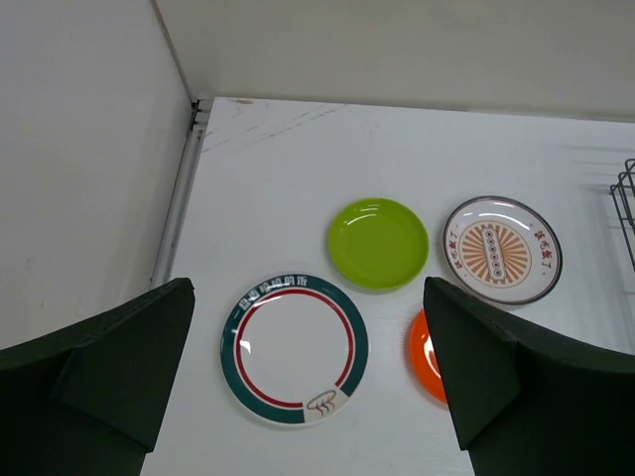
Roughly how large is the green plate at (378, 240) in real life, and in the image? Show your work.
Actual size ≈ 15.1 cm
Opposite edges: (328, 243), (428, 243)
Size in pixels = 428 − 328 = 100 px
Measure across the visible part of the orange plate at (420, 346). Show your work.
Actual size ≈ 9.6 cm
Opposite edges: (413, 321), (432, 394)
Size in pixels = √((432 − 413)² + (394 − 321)²) = 75 px
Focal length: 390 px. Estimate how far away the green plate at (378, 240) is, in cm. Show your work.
Depth = focal length × actual size ÷ size in pixels = 390 × 15.1 ÷ 100 = 58.9 cm
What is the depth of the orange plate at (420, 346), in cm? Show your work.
Depth = focal length × actual size ÷ size in pixels = 390 × 9.6 ÷ 75 = 49.9 cm
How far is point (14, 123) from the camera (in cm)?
32.3
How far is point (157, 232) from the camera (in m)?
0.609
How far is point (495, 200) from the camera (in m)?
0.619
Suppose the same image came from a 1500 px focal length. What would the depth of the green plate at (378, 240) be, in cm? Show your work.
Depth = focal length × actual size ÷ size in pixels = 1500 × 15.1 ÷ 100 = 226.5 cm
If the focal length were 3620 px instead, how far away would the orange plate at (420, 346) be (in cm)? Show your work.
Depth = focal length × actual size ÷ size in pixels = 3620 × 9.6 ÷ 75 = 463.4 cm
